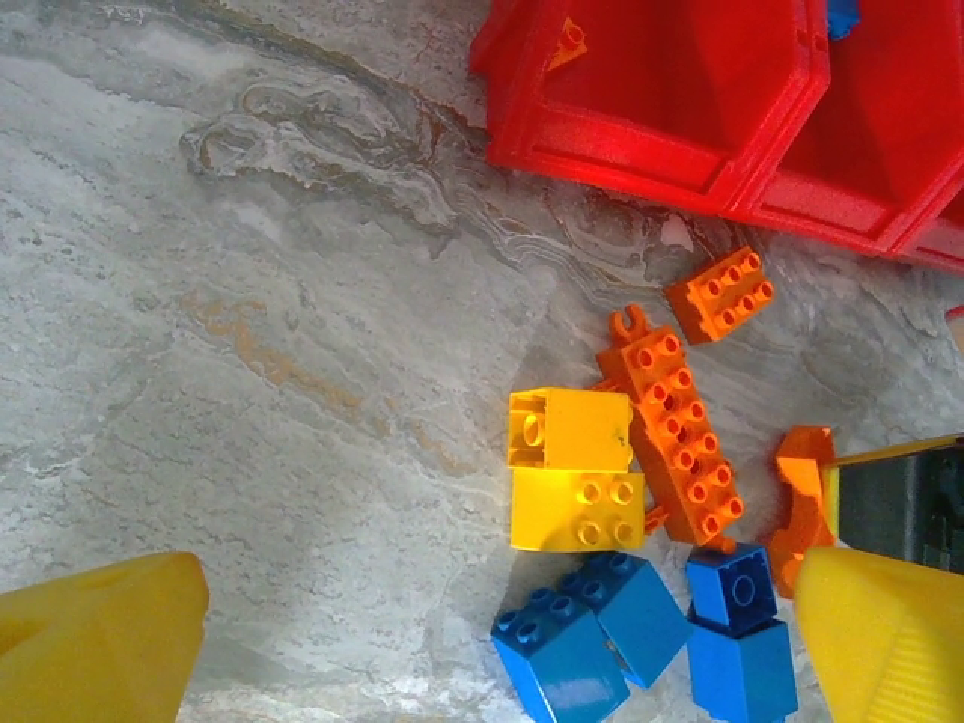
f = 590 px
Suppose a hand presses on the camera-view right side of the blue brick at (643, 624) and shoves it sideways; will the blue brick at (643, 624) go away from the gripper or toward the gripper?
toward the gripper
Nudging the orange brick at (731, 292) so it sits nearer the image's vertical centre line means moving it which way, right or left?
left
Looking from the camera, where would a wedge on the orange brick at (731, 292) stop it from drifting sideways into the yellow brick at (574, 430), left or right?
left
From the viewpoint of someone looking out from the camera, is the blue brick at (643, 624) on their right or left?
right
